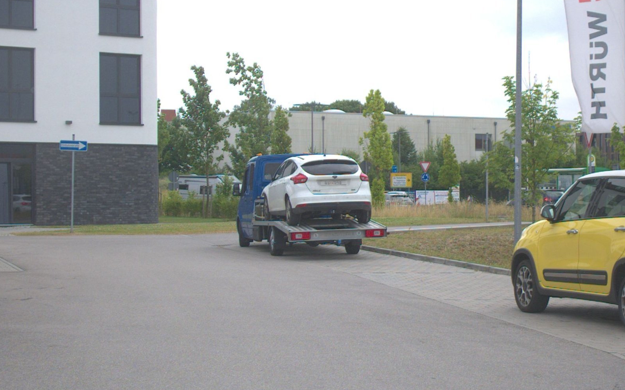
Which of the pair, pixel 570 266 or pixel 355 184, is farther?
pixel 355 184

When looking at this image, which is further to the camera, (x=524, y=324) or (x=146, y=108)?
(x=146, y=108)

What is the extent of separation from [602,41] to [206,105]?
1203 inches

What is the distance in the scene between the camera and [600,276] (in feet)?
46.3

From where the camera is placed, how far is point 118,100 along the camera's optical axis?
4887cm

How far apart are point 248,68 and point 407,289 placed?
1362 inches

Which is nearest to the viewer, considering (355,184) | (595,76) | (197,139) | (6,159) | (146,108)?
(355,184)

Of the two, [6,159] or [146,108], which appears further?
[146,108]

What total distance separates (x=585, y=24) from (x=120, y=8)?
22873mm

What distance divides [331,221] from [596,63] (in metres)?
7.16

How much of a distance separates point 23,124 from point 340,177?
2150 centimetres

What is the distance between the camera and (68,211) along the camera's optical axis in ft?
155

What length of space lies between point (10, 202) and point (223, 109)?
1429 centimetres

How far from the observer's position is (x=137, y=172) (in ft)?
160

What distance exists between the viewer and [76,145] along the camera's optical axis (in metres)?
39.8

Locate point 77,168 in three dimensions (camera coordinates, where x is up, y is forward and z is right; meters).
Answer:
(0.93, 47.36, -8.24)

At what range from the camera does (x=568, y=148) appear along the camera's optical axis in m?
32.3

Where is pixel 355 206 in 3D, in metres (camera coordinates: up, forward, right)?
(-0.23, 27.77, 0.89)

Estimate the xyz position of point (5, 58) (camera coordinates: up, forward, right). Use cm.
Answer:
(466, 4649, -1056)

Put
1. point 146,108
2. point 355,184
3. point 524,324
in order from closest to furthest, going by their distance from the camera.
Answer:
point 524,324 → point 355,184 → point 146,108

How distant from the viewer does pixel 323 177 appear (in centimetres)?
2769

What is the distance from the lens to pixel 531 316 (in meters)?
15.5

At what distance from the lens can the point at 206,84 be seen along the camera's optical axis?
195 feet
